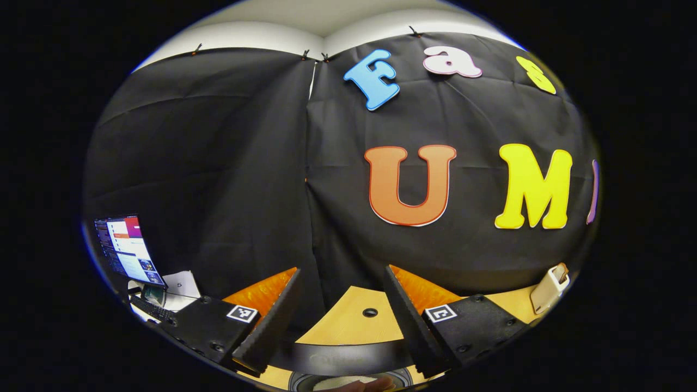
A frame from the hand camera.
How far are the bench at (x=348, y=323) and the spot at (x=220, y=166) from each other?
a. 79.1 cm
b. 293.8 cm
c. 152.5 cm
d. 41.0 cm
a. 79.1 cm
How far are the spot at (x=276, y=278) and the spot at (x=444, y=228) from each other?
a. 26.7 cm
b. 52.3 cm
b. 52.3 cm
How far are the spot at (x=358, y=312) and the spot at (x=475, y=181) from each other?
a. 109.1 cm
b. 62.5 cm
b. 62.5 cm
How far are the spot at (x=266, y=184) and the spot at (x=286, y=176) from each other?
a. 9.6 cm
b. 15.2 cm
a. 9.6 cm
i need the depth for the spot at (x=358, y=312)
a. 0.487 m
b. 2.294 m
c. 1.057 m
a. 0.487 m
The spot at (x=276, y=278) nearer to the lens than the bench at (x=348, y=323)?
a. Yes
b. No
a. Yes
